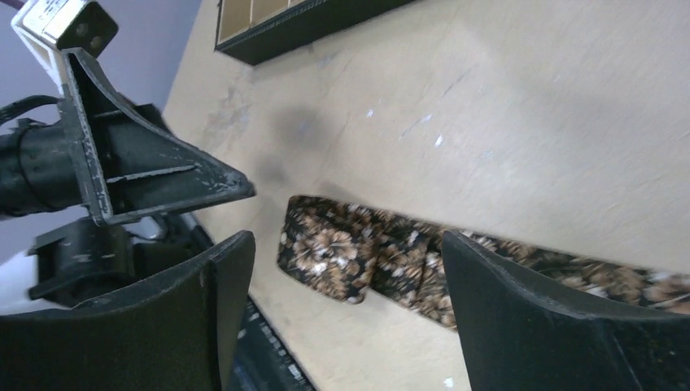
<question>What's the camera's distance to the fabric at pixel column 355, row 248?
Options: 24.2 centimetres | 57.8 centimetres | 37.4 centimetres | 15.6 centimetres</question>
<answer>24.2 centimetres</answer>
